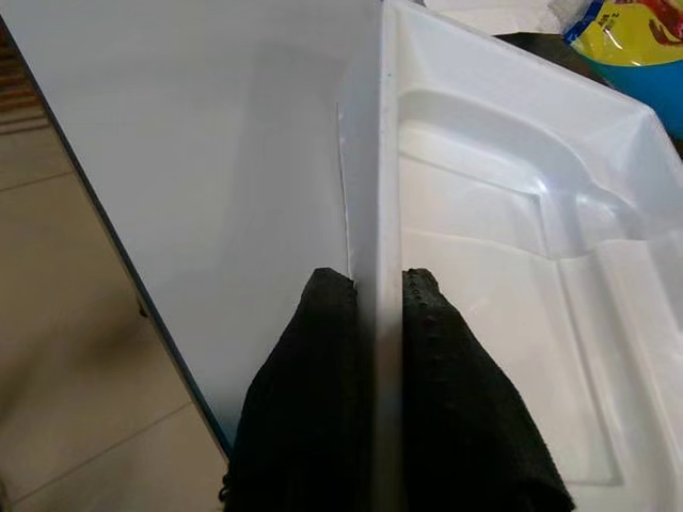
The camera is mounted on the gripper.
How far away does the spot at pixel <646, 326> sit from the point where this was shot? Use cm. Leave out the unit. 14.4
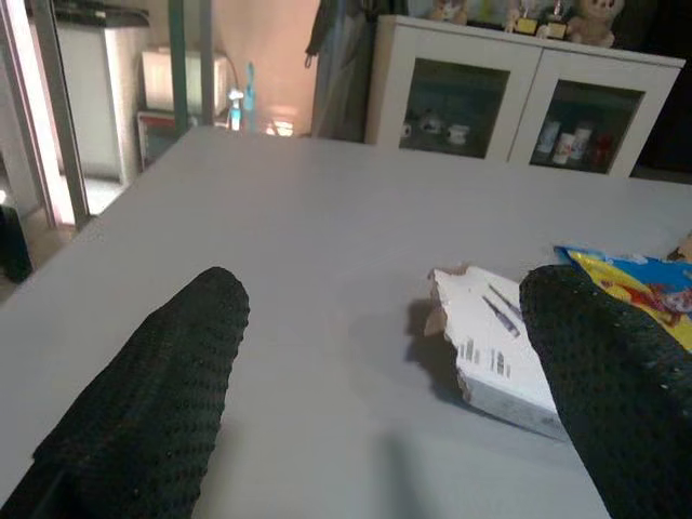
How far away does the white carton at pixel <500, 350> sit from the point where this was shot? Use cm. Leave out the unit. 19.5
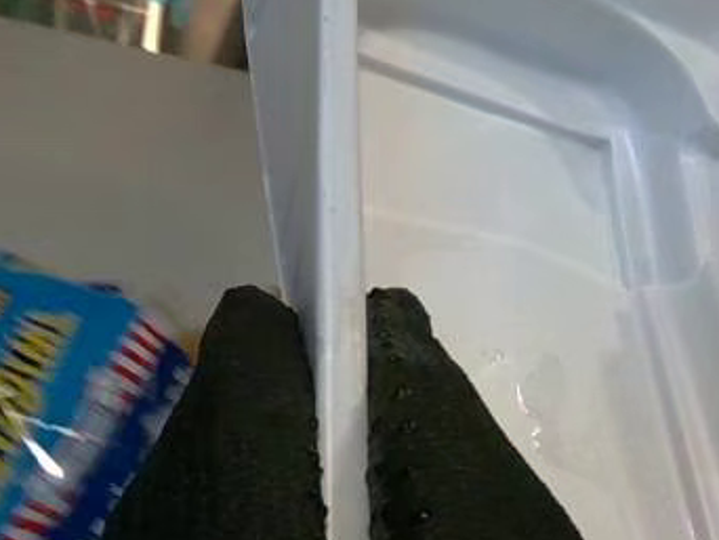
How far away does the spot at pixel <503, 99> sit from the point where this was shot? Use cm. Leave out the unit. 16.2
